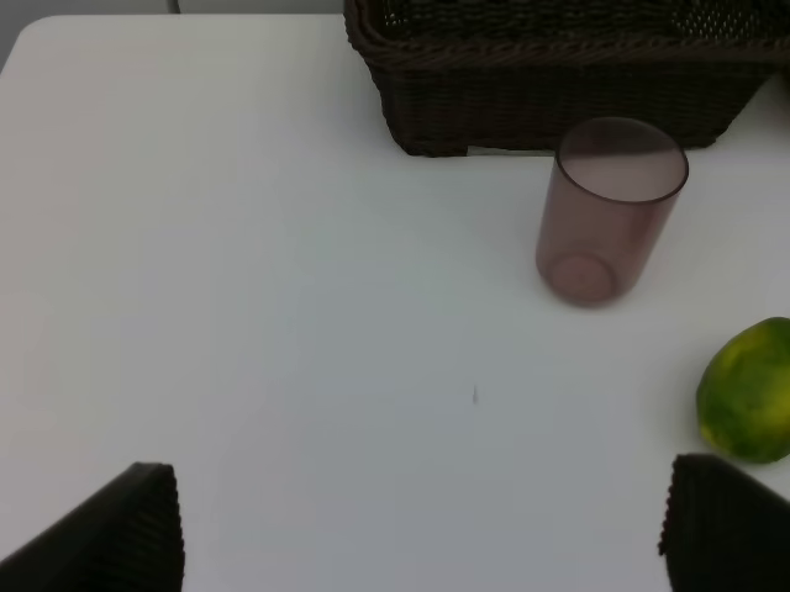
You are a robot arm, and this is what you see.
> Sideways move to line up with the green fruit seen at column 747, row 392, please. (Unit: mm)
Right 156 millimetres
> Do we move right or left to line up with the translucent pink cup seen at column 607, row 210?
Right
> The translucent pink cup seen at column 607, row 210 is how far from the camera in mm?
About 372 millimetres
> Tell me the distance from the viewpoint to the green fruit seen at column 747, row 392. (Unit: mm)
About 346 millimetres
